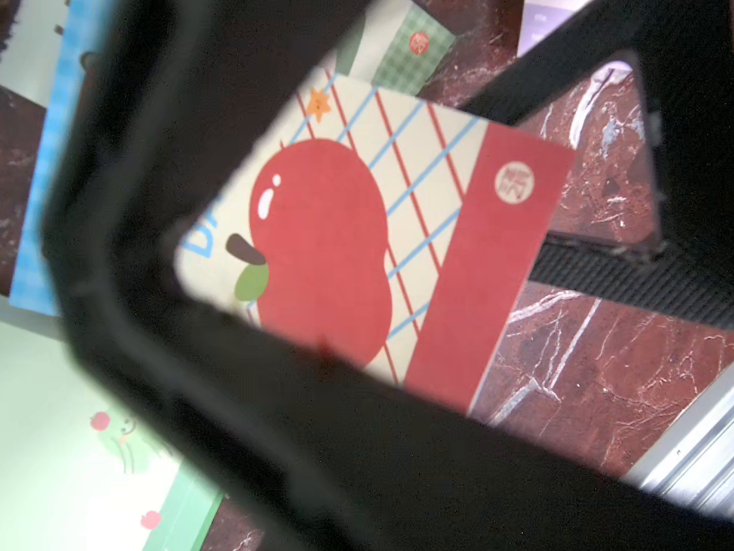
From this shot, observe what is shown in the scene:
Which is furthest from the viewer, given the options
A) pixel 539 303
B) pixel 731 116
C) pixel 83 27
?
pixel 539 303

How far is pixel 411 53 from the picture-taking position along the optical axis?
0.495ft

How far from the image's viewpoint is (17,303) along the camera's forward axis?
131mm

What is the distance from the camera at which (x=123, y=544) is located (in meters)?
0.154

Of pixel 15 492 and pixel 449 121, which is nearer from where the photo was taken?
pixel 449 121

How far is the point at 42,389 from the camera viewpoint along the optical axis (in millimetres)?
135

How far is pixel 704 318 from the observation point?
7.8 cm

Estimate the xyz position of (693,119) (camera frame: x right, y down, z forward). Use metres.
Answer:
(0.059, -0.027, 0.071)

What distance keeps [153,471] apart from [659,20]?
0.619ft

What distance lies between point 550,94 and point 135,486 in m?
0.176

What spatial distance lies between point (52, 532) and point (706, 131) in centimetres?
21.8

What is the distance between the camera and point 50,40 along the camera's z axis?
0.126 metres

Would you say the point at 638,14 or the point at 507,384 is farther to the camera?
the point at 507,384

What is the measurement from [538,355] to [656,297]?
0.408 ft

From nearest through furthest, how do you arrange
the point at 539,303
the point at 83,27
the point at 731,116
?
the point at 731,116
the point at 83,27
the point at 539,303

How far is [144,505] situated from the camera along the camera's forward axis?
0.152m

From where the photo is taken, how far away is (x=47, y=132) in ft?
0.412

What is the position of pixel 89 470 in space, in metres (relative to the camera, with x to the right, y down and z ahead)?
(-0.097, 0.064, 0.145)

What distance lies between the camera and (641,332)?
20.9 cm

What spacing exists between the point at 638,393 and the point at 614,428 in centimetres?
2.2

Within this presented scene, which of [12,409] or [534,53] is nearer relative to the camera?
[534,53]

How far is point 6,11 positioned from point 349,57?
107 mm

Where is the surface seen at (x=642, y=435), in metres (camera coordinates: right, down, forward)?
(0.156, 0.084, 0.226)
